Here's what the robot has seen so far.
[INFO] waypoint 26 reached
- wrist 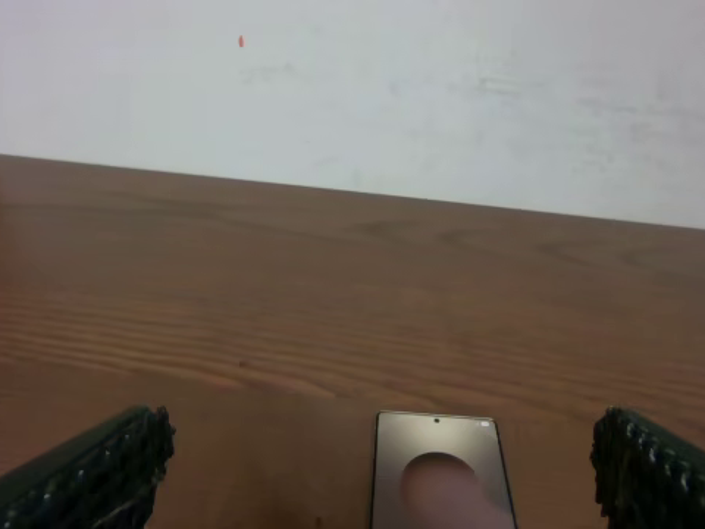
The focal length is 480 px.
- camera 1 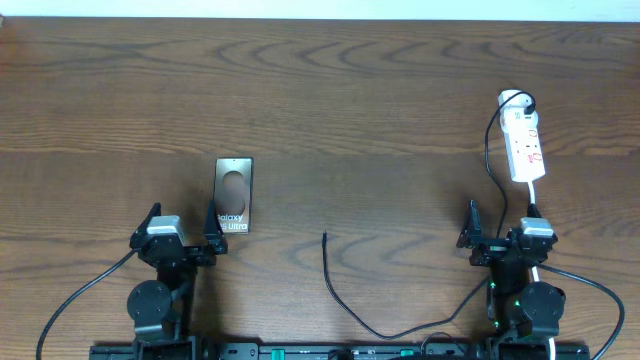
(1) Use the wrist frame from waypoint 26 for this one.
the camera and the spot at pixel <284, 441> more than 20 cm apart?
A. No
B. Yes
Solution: B. Yes
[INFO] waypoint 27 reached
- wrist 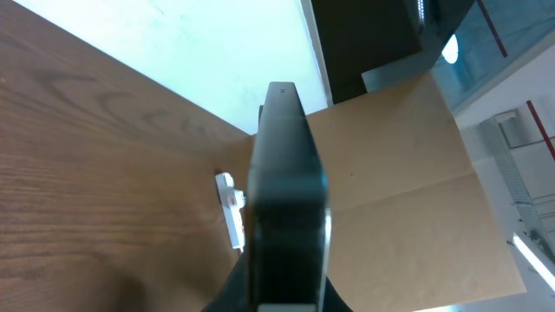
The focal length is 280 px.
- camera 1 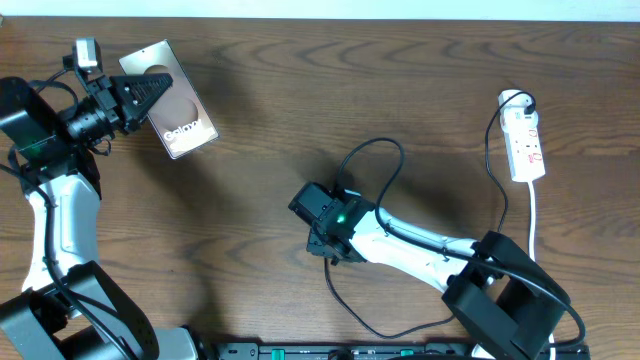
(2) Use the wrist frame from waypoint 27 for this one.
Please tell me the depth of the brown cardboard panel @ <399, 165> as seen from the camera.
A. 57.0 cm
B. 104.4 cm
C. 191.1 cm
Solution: B. 104.4 cm
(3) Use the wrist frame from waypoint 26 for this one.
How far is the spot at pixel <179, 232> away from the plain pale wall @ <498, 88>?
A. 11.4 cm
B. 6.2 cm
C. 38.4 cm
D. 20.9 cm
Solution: C. 38.4 cm
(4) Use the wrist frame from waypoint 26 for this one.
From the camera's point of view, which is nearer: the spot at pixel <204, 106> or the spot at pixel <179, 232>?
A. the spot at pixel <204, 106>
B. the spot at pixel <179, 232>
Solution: B. the spot at pixel <179, 232>
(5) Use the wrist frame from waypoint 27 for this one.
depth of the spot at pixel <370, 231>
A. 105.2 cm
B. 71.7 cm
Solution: A. 105.2 cm
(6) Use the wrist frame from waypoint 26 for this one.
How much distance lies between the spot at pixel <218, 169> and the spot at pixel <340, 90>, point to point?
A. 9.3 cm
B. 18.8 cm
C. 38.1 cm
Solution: B. 18.8 cm
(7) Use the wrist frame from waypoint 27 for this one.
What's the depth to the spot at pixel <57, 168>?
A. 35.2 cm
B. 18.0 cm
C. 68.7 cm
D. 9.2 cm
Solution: A. 35.2 cm
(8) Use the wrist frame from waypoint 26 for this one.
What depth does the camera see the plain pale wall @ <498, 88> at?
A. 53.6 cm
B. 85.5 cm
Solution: A. 53.6 cm
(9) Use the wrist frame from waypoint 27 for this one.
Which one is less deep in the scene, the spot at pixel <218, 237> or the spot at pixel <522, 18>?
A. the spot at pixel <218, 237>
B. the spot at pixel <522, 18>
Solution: A. the spot at pixel <218, 237>
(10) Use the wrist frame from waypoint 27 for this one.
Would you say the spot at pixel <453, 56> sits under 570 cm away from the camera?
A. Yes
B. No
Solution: A. Yes
